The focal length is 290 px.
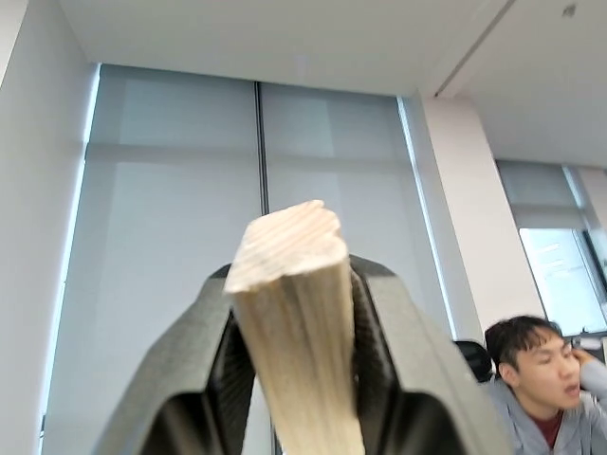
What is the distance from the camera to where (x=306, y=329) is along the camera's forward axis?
0.065 m

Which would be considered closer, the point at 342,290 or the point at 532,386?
the point at 342,290

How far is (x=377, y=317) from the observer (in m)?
0.063

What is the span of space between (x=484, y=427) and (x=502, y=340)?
105.1 centimetres

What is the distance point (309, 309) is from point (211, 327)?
0.022m

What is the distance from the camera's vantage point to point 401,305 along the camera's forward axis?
6.4cm

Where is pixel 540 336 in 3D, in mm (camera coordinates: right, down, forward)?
(677, 266, 820)

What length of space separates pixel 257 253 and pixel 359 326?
1.20 inches

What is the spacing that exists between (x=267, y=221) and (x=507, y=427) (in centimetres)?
111.3

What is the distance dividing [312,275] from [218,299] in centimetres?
2.5

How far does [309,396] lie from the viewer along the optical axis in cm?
7.4

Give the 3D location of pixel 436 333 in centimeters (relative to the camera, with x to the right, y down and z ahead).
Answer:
(2.7, 1.8, 5.9)

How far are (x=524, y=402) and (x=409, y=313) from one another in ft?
3.550

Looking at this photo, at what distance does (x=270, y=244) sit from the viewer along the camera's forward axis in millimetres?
75

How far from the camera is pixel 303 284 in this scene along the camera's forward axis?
0.202ft

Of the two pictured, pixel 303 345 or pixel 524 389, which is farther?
pixel 524 389

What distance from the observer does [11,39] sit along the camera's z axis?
3.494 feet

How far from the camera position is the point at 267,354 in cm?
6.8

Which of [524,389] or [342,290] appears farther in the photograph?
[524,389]

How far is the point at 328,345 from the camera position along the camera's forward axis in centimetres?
6.7

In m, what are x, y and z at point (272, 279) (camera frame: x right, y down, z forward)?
(-0.006, 0.007, 0.061)
